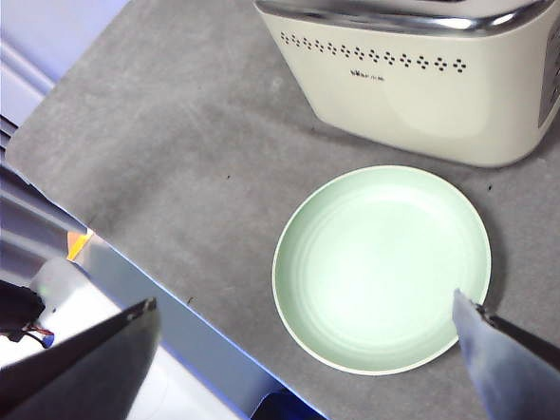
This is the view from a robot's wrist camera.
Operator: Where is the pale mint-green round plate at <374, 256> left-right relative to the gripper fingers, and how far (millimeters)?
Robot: right: 61 millimetres
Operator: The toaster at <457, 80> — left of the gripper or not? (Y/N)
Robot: N
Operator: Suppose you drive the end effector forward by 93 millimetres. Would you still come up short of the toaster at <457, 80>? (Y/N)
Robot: Y
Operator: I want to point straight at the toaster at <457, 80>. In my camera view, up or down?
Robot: up
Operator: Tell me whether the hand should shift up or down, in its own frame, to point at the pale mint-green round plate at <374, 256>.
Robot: down
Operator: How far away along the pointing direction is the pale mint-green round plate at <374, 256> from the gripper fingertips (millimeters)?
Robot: 258 millimetres
